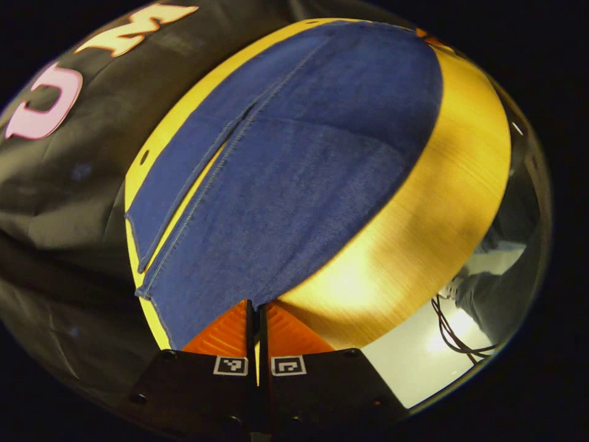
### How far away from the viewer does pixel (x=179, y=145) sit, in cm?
roughly 29.7 centimetres

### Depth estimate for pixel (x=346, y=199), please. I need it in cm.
roughly 13.5 centimetres

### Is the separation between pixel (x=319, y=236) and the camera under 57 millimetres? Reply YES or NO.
NO

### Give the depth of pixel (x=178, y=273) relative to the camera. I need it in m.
roughly 0.198 metres

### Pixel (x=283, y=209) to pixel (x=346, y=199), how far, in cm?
roughly 5.3 centimetres

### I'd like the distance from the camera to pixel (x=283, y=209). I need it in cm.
roughly 15.9 centimetres

